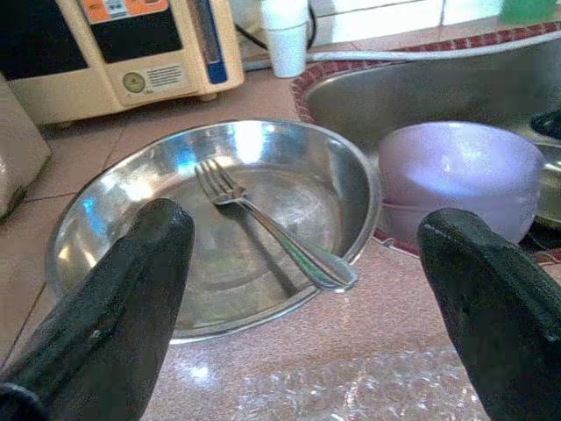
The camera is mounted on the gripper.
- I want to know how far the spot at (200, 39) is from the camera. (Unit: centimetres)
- I'd say 31.4 centimetres.
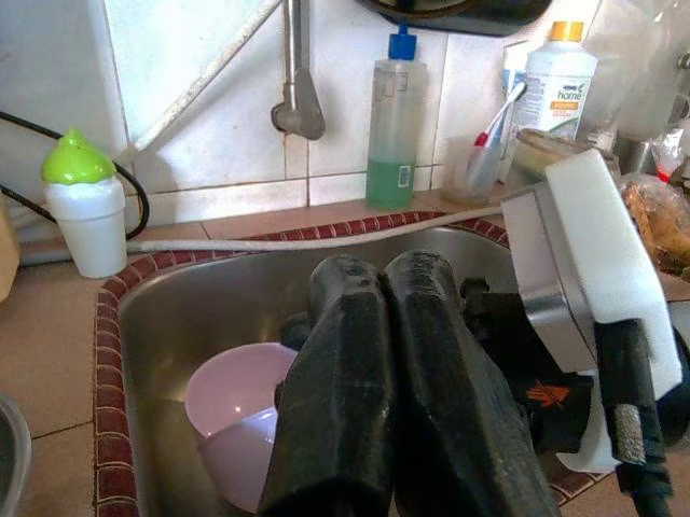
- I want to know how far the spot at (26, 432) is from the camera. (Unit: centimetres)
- I'd say 18.8 centimetres.
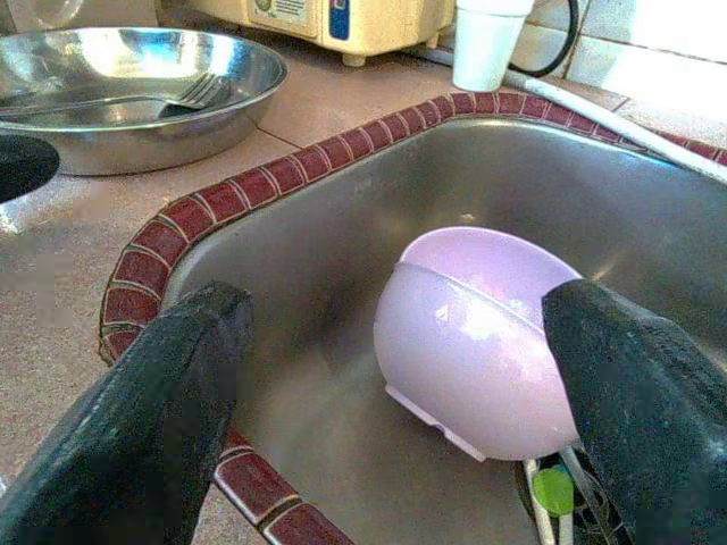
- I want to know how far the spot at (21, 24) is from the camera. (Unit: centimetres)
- I'd say 31.6 centimetres.
